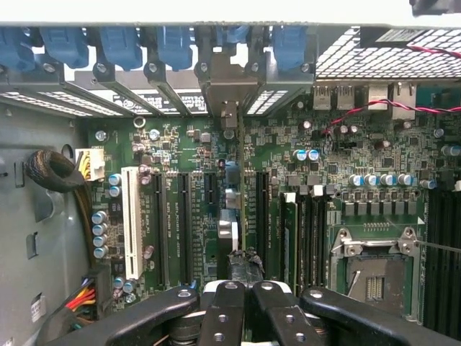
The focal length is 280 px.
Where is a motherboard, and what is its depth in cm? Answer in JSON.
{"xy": [327, 201], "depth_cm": 22.6}
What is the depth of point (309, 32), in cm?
11.1
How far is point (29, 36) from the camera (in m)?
0.10
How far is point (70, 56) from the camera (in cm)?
10.2
